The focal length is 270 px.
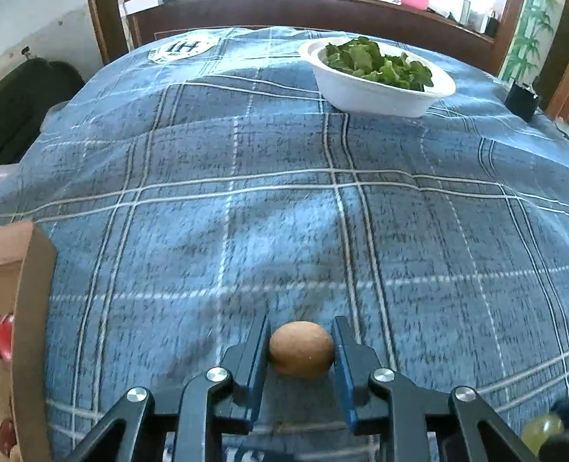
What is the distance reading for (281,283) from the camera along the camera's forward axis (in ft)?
0.459

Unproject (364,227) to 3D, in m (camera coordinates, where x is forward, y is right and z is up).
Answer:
(0.161, 0.048, 0.003)

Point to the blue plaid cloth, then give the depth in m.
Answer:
(348,219), 0.163 m

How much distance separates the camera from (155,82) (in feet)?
0.992

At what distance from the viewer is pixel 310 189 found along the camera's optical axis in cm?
17.8

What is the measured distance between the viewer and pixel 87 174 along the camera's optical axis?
0.190m

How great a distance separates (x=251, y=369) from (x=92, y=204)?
0.183 meters

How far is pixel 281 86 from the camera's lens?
0.258 meters

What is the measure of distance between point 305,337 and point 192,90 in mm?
247

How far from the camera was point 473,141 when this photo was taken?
0.211 m

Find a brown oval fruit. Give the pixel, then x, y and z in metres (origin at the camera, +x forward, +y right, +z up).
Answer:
(301, 348), at (0.099, 0.006, -0.046)

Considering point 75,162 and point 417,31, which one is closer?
point 75,162

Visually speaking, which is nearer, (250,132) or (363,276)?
(363,276)

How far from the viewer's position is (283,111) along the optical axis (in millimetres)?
238

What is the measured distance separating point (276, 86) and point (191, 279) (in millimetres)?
215

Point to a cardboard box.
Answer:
[33,322]

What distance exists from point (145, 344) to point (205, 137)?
6.02 inches

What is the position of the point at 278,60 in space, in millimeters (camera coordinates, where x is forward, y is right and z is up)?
(329, -12, 240)

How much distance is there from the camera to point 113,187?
18.3cm

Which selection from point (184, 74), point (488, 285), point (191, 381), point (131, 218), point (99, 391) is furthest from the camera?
point (184, 74)
